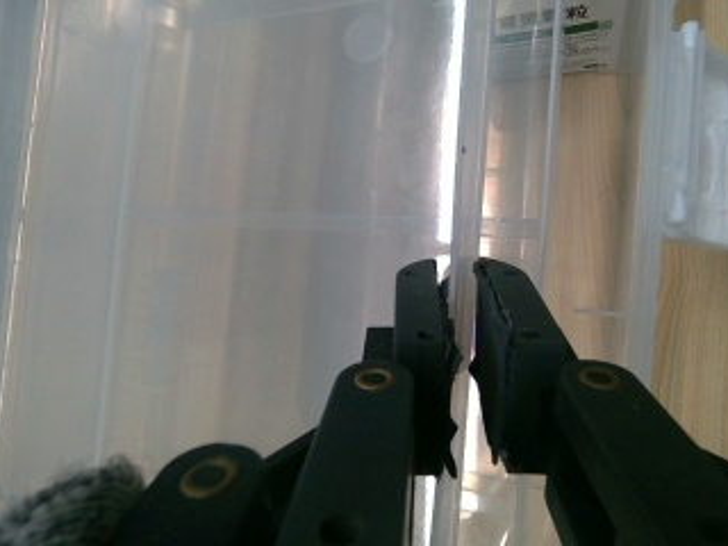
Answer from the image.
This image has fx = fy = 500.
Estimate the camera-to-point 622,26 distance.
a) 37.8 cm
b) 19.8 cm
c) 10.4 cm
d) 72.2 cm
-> b) 19.8 cm
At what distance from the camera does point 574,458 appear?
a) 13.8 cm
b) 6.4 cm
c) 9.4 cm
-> b) 6.4 cm
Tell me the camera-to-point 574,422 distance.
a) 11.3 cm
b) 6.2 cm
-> b) 6.2 cm
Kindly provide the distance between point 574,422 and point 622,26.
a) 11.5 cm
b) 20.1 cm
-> b) 20.1 cm
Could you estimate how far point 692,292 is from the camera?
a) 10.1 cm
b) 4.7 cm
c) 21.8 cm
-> c) 21.8 cm
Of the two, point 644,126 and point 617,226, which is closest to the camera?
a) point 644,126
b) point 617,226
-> a) point 644,126
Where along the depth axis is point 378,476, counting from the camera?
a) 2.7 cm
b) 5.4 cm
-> b) 5.4 cm
